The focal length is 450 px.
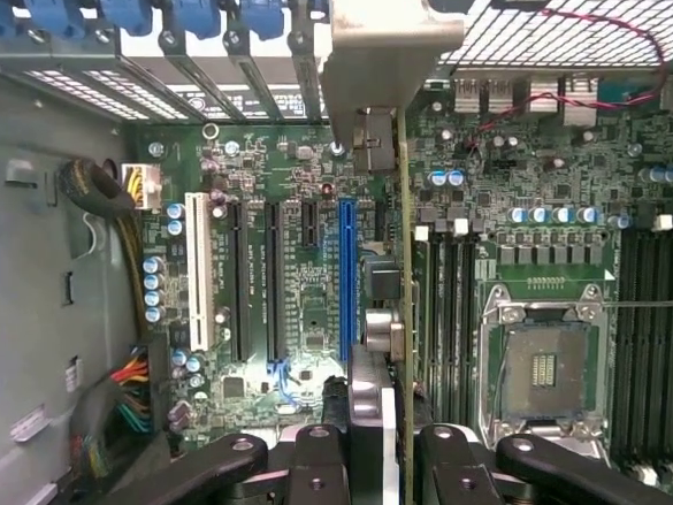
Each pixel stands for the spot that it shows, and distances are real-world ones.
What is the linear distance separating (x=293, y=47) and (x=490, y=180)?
0.151m

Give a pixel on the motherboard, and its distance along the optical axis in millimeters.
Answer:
(534, 204), 256 millimeters

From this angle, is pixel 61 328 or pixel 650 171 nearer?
pixel 61 328

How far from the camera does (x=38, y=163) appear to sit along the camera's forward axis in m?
0.181

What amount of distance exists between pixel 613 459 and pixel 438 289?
0.151m

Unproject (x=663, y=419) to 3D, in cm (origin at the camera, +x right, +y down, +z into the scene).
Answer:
(19.7, 10.1, 26.4)

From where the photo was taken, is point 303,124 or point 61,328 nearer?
point 61,328

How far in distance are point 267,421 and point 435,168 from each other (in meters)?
0.175

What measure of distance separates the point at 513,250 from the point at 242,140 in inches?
6.44

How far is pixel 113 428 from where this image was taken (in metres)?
0.219

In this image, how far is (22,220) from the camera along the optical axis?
0.565 feet

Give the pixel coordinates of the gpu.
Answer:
(404, 273)

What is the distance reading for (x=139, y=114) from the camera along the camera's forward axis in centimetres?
22.7

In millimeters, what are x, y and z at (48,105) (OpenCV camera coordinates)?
(-117, -60, 186)

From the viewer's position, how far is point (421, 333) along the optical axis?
0.260m

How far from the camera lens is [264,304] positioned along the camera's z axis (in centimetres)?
25.9

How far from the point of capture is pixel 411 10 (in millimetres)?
87

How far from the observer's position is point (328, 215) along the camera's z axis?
0.840 feet

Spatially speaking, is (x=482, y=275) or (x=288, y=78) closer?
(x=288, y=78)
